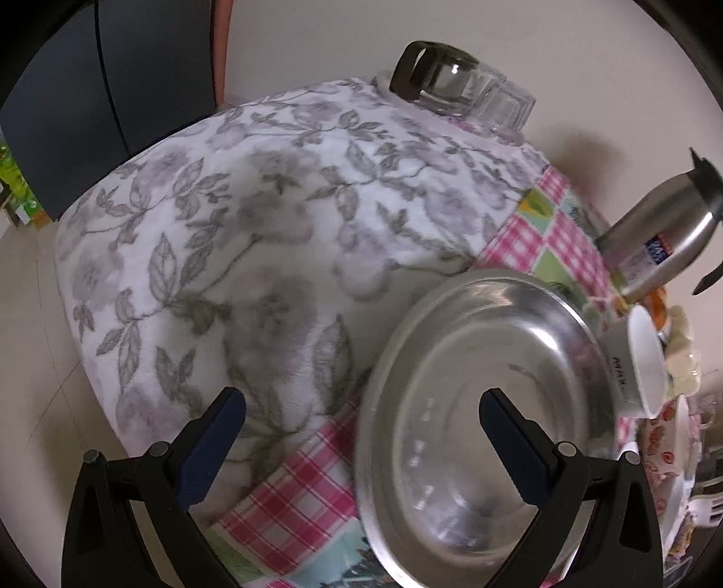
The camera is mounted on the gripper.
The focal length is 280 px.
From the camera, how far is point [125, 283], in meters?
Approximately 0.149 m

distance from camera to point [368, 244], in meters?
Approximately 0.201 m

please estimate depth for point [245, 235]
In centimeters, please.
Approximately 18.3 cm

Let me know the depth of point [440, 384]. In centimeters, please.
Approximately 16.9 cm

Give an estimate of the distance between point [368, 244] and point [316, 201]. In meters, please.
Approximately 0.058 m

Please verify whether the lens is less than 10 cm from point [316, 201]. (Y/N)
N

